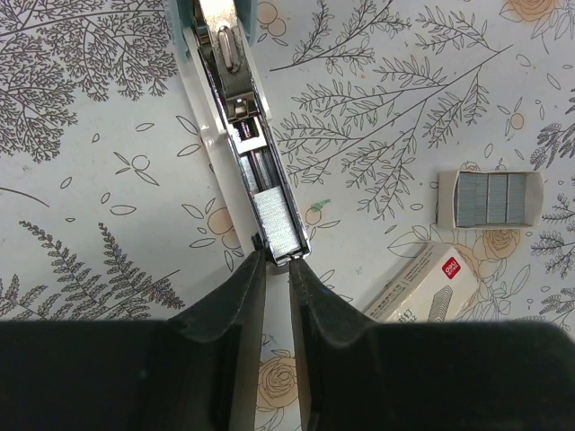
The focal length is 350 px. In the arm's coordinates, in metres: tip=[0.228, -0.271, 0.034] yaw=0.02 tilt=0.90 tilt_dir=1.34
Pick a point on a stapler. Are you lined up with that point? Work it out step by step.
Stapler: at (225, 89)
Going straight down, the gripper lands at: (277, 261)
Error right in the picture ≈ -0.025 m
Error up in the picture ≈ 0.063 m
Picture right, in the arm's axes = (cos(yaw), sin(yaw)) = (cos(0.02), sin(0.02)) = (1.000, 0.020)
Picture up, in the arm's axes = (-sin(yaw), cos(yaw)) = (-0.020, 1.000)
Move = error right × picture right + error up × picture up = -0.025 × (1.000, 0.020) + 0.063 × (-0.020, 1.000) = (-0.026, 0.062) m
Goal = tip + move = (0.228, -0.271) + (-0.026, 0.062) = (0.202, -0.209) m
Distance to move = √((-0.026)² + 0.062²) = 0.067 m
Lined up (within 0.02 m)? 0.067 ≥ 0.02, so no
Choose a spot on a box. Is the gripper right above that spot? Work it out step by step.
Box: at (447, 179)
Going straight down, the gripper lands at: (277, 261)
Error right in the picture ≈ 0.090 m
Error up in the picture ≈ 0.038 m
Picture right, in the arm's axes = (cos(yaw), sin(yaw)) = (cos(0.02), sin(0.02)) = (1.000, 0.020)
Picture up, in the arm's axes = (-sin(yaw), cos(yaw)) = (-0.020, 1.000)
Move = error right × picture right + error up × picture up = 0.090 × (1.000, 0.020) + 0.038 × (-0.020, 1.000) = (0.089, 0.040) m
Goal = tip + move = (0.228, -0.271) + (0.089, 0.040) = (0.317, -0.231) m
Distance to move = √(0.089² + 0.040²) = 0.098 m
Lined up (within 0.02 m)? 0.098 ≥ 0.02, so no
